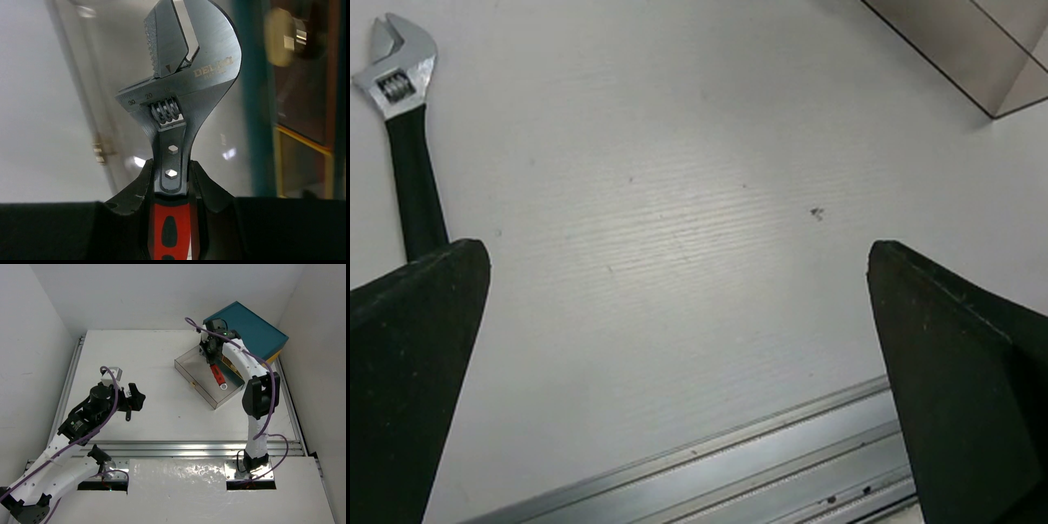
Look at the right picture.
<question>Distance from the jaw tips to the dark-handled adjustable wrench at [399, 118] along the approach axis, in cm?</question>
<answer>17.2 cm</answer>
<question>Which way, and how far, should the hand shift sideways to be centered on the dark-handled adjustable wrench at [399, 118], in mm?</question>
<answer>left: 164 mm</answer>
